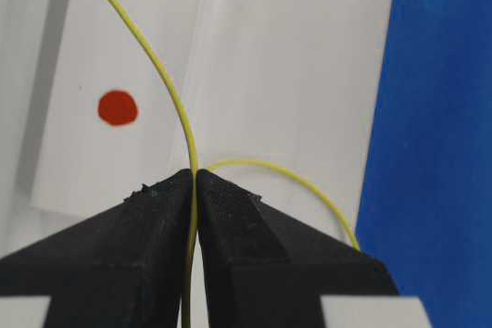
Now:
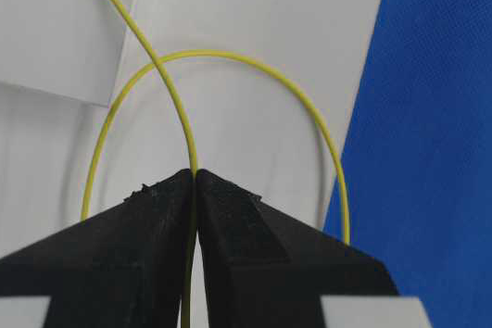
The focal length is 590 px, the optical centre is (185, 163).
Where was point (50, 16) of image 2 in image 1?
[106, 160]
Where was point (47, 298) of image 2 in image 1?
on the gripper
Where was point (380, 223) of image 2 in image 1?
hidden
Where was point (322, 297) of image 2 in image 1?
on the gripper
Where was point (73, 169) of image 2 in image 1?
hidden
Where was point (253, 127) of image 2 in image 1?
hidden
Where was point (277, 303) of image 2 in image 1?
on the gripper
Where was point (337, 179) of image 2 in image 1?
hidden
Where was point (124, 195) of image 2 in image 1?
hidden
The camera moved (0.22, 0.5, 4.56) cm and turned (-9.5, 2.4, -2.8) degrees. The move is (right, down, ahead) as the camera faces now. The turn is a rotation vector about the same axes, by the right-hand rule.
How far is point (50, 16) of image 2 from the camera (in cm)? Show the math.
Same point in image 1: (106, 160)
Lens distortion: small
Corrected for the turn = (106, 160) rotated by (9.5, -2.4, 2.8) degrees = (82, 56)
Parallax in y = 56 - 16 = 40 px
Pixels from centre = 56 - 163 = -107 px
Depth = (focal length × move down - pixels from centre × move ahead) / parallax = (590 × 0.5 - (-107) × 4.56) / 40 = (295 - (-487.92)) / 40 = 782.92 / 40 = 19.6 cm
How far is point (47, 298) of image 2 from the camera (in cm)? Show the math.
Same point in image 1: it moves with the camera, so can't triangulate
Depth ≈ 7.0 cm
